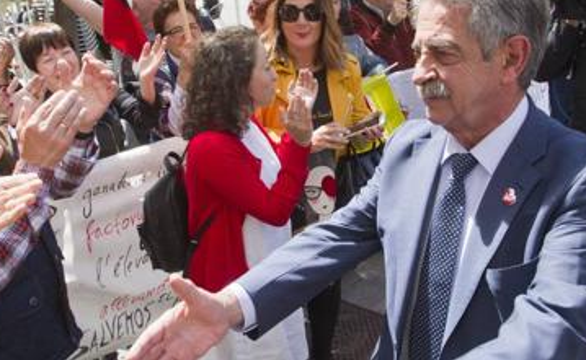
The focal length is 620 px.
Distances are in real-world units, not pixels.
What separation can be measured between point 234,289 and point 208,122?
3.45 ft

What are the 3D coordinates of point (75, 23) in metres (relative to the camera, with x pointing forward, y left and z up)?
(6.69, 2.38, 1.72)

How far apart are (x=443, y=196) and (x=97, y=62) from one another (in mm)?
1280

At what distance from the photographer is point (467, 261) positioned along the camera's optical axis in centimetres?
152

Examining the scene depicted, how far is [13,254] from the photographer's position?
6.33 ft

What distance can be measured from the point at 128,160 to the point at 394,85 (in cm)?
161

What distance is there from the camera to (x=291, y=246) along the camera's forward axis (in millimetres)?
1779

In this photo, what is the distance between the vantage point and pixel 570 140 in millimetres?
1543

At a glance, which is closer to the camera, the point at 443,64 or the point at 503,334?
the point at 503,334

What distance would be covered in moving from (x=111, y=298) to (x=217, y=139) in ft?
3.86

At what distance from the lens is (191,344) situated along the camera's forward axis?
5.08 ft

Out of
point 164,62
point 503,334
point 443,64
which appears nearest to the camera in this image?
point 503,334

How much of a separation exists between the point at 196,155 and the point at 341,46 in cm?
135

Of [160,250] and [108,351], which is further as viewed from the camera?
[108,351]

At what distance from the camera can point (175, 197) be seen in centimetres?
256

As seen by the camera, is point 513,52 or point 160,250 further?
point 160,250

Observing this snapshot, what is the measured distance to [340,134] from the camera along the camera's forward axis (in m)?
2.84

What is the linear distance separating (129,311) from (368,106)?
5.53 ft

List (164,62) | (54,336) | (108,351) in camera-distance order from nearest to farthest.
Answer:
(54,336)
(108,351)
(164,62)

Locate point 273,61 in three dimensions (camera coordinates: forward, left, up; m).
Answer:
(3.39, 0.11, 0.66)

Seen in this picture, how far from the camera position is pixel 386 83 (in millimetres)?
3457

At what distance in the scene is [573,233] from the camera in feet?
4.59

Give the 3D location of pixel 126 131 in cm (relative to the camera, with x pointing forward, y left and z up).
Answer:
(402, 108, 32)
